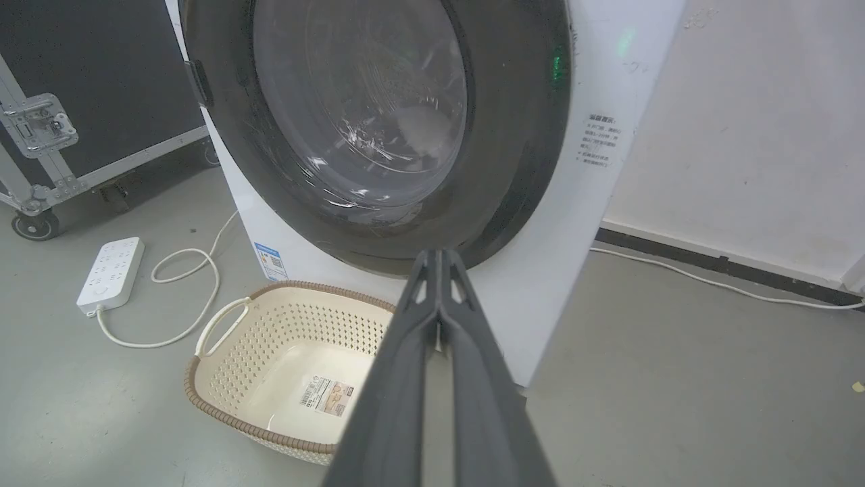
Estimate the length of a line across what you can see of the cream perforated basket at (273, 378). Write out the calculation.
Physical span ≈ 25.3 cm
Endpoints: (249, 437), (314, 283)
Span in the image = √((314 − 249)² + (437 − 283)²) = 167 px
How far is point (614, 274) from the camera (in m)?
0.838
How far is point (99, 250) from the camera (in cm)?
88.5
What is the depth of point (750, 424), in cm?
55.0
